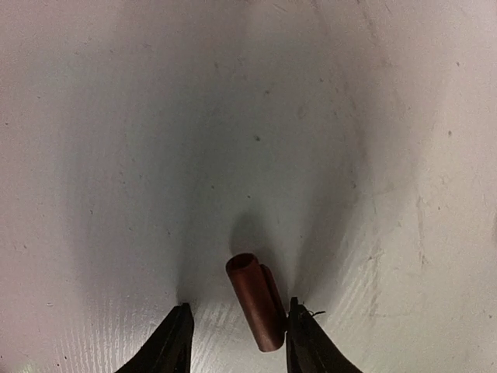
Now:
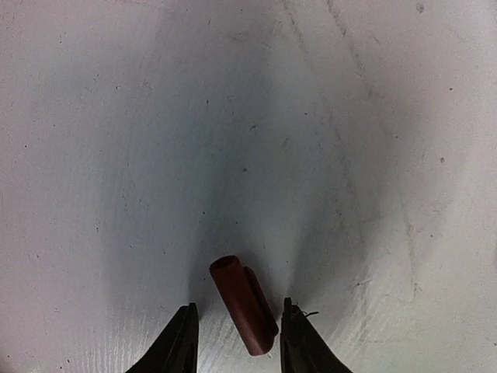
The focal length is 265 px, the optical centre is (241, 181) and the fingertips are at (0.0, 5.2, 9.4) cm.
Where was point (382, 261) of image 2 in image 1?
[393, 234]
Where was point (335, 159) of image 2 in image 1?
[351, 128]
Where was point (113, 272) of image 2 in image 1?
[111, 258]
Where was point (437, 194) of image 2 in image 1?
[445, 167]
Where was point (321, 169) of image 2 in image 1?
[336, 139]
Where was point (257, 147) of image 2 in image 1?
[271, 114]
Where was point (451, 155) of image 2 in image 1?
[458, 129]
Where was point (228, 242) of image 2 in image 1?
[240, 217]
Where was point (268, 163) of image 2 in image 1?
[282, 132]
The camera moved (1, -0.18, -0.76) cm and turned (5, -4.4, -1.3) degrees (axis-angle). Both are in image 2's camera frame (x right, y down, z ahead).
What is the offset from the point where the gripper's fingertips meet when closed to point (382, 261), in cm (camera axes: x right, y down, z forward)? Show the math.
Match in image 1: (393, 234)
Lens distortion: large, but it mostly cancels out here
Corrected for the turn = (393, 234) rotated by (-5, 4.4, 1.3) degrees = (424, 266)
Parallax in x = 424 - 382 = 42 px
Pixels from centre = 424 - 241 = 183 px
Depth = (focal length × move right - pixels from centre × move ahead) / parallax = (265 × 1 - 183 × (-0.76)) / 42 = (265 - (-139.08)) / 42 = 404.08 / 42 = 9.6 cm
Right of the camera ≈ 5.8 cm
Down from the camera ≈ 3.3 cm
From the fingertips = (right, down, depth) - fingertips = (5.8, 3.3, 9.6) - (0.0, 5.2, 9.4) = (5.8, -1.9, 0.2) cm
Is that point where the fingertips would close? no
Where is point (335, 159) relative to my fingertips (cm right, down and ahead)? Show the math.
Match in image 1: (351, 128)
Lens distortion: small
Corrected for the turn = (351, 128) rotated by (-5, 4.4, 1.3) degrees = (375, 153)
Parallax in x = 375 - 335 = 40 px
Pixels from centre = 375 - 241 = 134 px
Depth = (focal length × move right - pixels from centre × move ahead) / parallax = (265 × 1 - 134 × (-0.76)) / 40 = (265 - (-101.84)) / 40 = 366.84 / 40 = 9.2 cm
Right of the camera = (x - centre x) × depth / focal length = (335 - 241) × 9.2 / 265 = 3.3 cm
Down from the camera = (y - centre y) × depth / focal length = (159 - 181) × 9.2 / 265 = -0.8 cm
From the fingertips = (right, down, depth) - fingertips = (3.3, -0.8, 9.2) - (0.0, 5.2, 9.4) = (3.3, -6.0, -0.2) cm
Is that point where the fingertips would close? no
